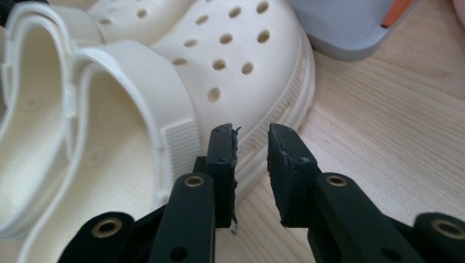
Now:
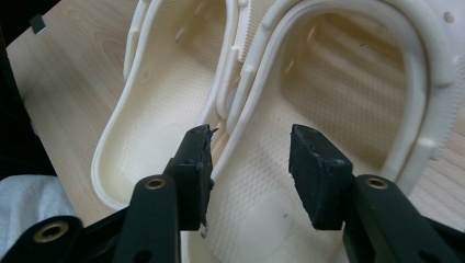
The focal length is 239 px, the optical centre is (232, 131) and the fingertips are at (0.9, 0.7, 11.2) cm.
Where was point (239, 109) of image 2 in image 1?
[72, 146]
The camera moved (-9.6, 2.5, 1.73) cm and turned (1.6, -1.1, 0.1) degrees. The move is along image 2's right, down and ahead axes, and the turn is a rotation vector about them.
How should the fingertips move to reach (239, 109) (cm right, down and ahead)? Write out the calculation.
Match in image 1: (72, 146)
Lens distortion: small
Corrected for the turn = (72, 146) rotated by (-1.6, 1.1, -0.1) degrees = (78, 153)
Disparity in x = 78 - 239 = -161 px
Pixels from centre = 78 - 232 = -154 px
Depth = (focal length * move right - pixels from centre * move ahead) / disparity = (239 * (-9.6) - (-154) * 1.73) / (-161) = (-2294.4 - (-266.42)) / (-161) = -2027.98 / (-161) = 12.6 cm
Right of the camera = (x - centre x) * depth / focal length = (239 - 232) * 12.6 / 239 = 0.4 cm
Down from the camera = (y - centre y) * depth / focal length = (109 - 131) * 12.6 / 239 = -1.2 cm
From the fingertips = (right, down, depth) - fingertips = (0.4, -1.2, 12.6) - (0.9, 0.7, 11.2) = (-0.5, -1.9, 1.4) cm
Between the fingers? no
